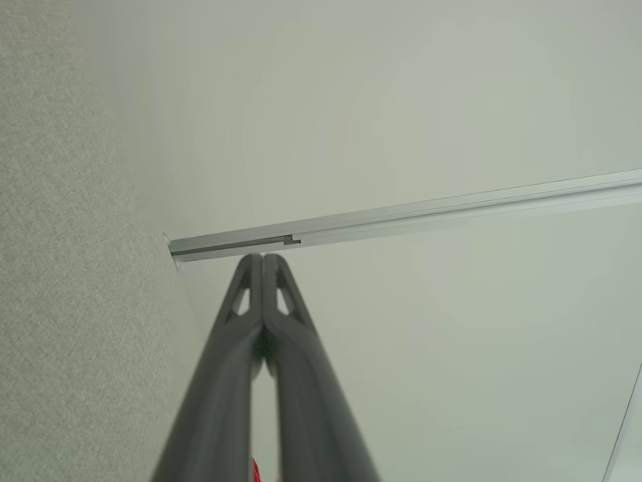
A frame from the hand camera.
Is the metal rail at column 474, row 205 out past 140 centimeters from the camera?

no

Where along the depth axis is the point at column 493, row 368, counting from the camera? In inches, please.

37.0 inches, roughly.

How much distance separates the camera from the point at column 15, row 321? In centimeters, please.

Looks like 17.9 centimeters.

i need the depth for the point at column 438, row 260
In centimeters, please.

Looks like 79.4 centimeters.

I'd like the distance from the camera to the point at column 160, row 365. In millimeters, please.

I'd say 335 millimeters.

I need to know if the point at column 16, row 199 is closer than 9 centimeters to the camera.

no

